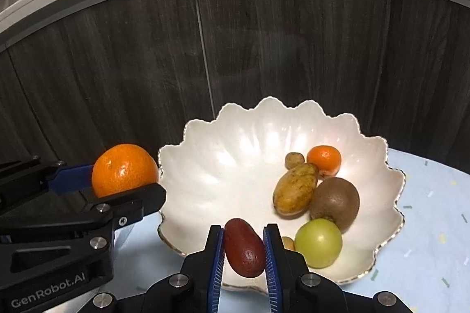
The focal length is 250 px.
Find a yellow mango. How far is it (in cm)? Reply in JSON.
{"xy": [295, 189], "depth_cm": 27.2}
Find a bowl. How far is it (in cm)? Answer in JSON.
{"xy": [231, 170], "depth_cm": 35.3}
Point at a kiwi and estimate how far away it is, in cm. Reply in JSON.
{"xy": [335, 201], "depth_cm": 24.6}
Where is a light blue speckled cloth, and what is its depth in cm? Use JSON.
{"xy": [452, 232], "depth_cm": 24.3}
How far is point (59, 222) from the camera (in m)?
0.086
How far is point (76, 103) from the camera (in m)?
0.426
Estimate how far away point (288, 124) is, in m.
0.367
